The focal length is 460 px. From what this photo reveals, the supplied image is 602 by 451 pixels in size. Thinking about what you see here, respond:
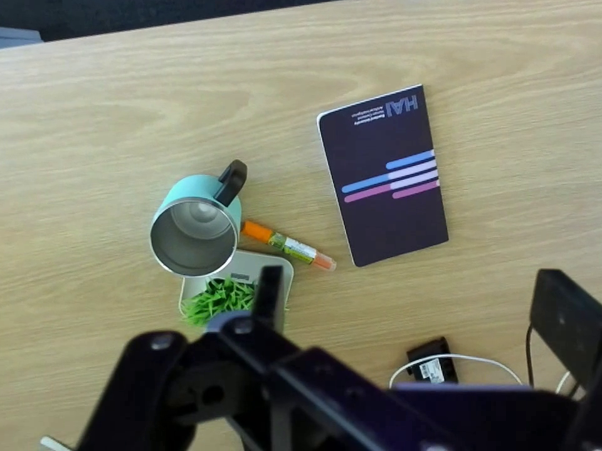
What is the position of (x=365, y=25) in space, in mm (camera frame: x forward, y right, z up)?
(514, 73, 225)

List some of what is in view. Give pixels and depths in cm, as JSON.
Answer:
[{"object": "tufted green plant", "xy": [219, 300], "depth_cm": 55.3}, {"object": "dark purple notebook", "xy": [385, 181], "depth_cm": 56.8}, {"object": "teal-blue cylindrical cup", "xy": [197, 228], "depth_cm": 58.2}, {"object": "black plastic adapter", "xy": [433, 368], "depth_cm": 67.3}, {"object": "slim orange marker", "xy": [289, 246], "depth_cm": 58.2}]

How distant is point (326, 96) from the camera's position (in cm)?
53.9

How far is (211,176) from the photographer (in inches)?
21.57

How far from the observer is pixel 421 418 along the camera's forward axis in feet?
0.247

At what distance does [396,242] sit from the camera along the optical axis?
1.964ft

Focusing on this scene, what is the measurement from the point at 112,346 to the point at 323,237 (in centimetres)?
33.6

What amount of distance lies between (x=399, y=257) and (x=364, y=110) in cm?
20.6

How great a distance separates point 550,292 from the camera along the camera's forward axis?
0.145 m

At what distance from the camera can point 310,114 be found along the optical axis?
21.48 inches

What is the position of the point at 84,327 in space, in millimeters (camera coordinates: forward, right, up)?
(645, -295, -140)

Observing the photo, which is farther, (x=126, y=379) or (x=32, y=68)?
(x=32, y=68)

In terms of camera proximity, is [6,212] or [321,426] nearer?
[321,426]

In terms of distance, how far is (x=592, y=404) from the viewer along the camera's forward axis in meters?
0.078

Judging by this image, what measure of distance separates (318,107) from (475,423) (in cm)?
49.1

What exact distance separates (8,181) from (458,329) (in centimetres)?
62.3

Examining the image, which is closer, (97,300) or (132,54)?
(132,54)

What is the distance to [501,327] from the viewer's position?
0.675m
